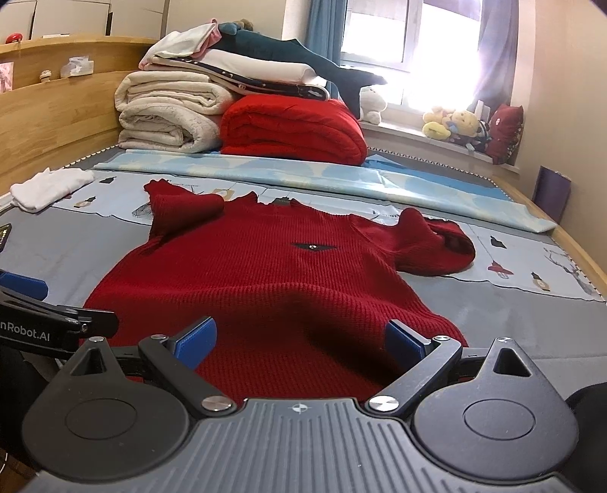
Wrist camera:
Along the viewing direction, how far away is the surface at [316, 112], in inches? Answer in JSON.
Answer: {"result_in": 38.0}
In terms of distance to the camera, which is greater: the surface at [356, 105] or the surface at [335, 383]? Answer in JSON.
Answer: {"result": "surface at [356, 105]"}
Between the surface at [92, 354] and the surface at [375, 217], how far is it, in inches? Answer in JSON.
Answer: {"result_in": 27.9}
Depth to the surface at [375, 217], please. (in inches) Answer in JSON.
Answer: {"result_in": 28.2}
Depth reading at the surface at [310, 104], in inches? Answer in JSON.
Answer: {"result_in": 39.5}
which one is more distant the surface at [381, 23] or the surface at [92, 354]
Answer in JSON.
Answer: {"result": "surface at [381, 23]"}
